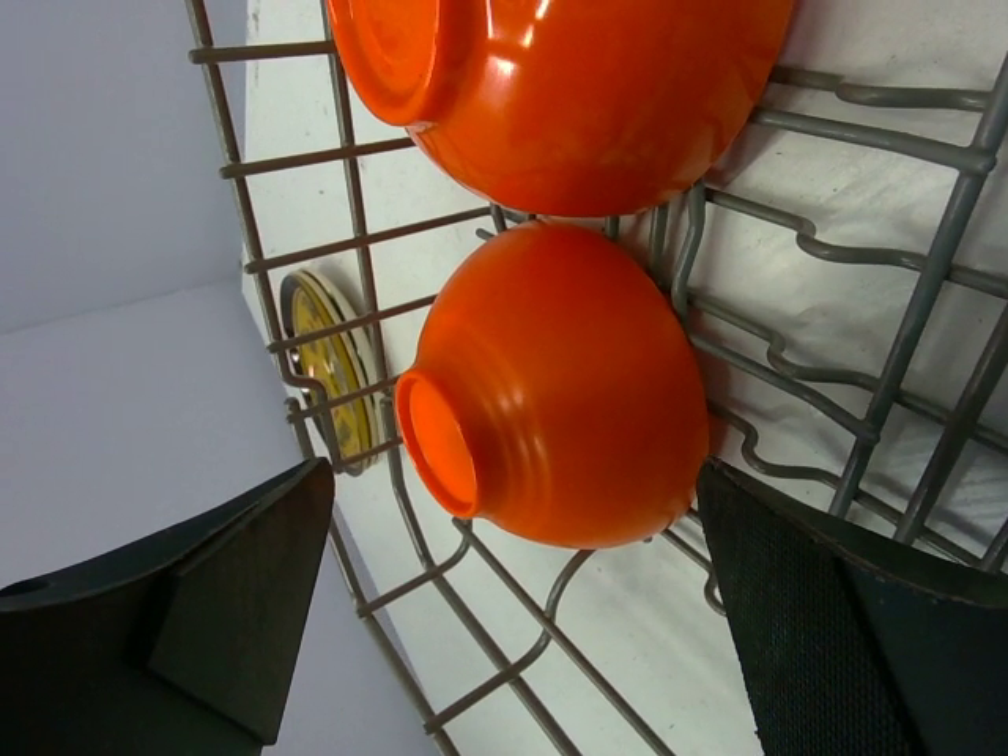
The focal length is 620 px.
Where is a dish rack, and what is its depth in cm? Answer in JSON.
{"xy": [673, 235], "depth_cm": 16.7}
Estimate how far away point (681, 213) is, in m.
0.16
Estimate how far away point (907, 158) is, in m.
0.12
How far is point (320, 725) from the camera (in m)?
0.68
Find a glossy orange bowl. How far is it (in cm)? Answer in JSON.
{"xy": [558, 106], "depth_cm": 11.7}
